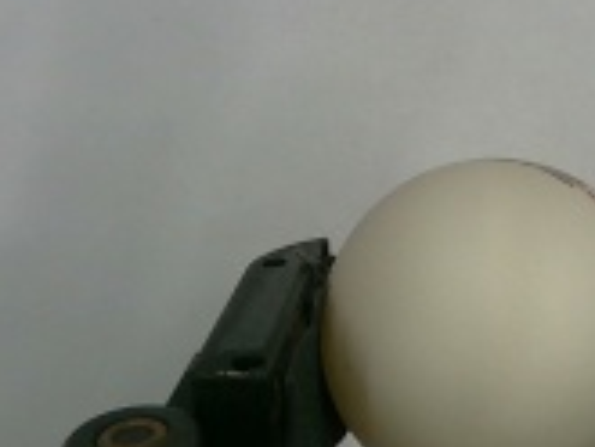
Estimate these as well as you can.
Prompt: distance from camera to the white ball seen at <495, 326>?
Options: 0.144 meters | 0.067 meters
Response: 0.067 meters

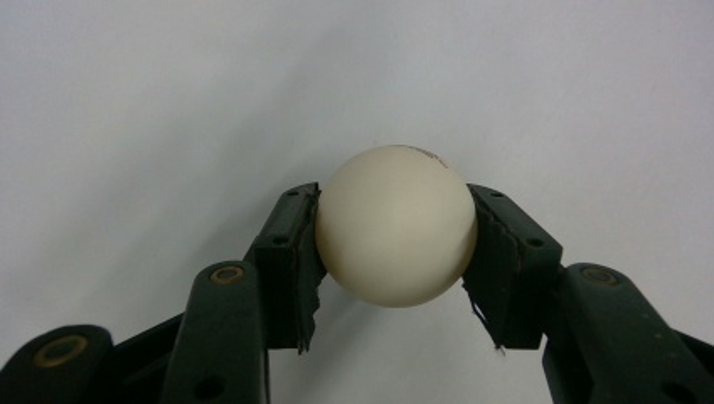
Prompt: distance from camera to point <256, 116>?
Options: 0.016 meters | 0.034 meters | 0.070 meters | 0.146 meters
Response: 0.146 meters

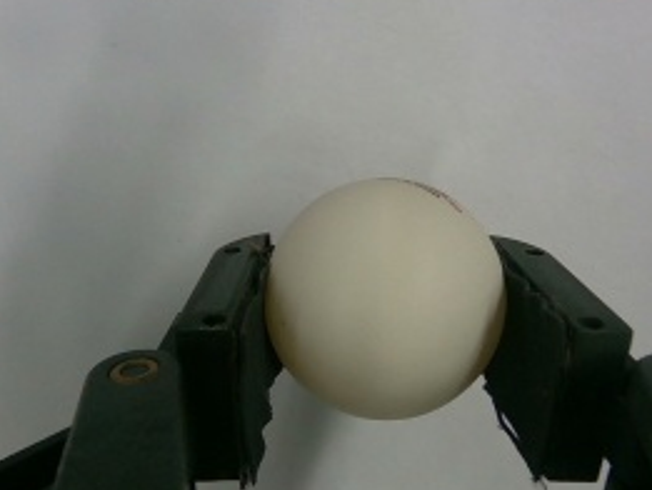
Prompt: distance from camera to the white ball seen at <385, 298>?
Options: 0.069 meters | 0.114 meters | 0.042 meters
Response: 0.069 meters

